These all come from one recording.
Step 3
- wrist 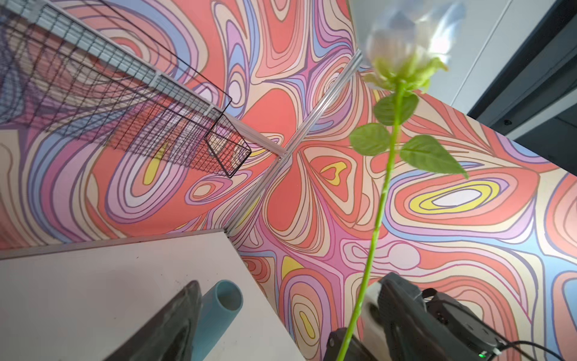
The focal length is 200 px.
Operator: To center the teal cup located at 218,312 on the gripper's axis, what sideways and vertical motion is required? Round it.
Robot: Left: 0.14 m / down: 0.31 m.
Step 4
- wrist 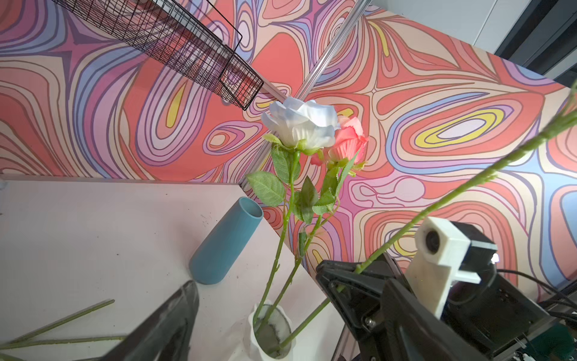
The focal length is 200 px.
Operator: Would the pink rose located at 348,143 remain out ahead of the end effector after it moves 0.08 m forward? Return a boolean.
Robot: True
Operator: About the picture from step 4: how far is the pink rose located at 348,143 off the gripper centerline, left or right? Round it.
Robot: Right: 0.07 m.
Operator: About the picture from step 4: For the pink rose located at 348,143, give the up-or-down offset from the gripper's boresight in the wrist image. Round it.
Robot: Up: 0.01 m.
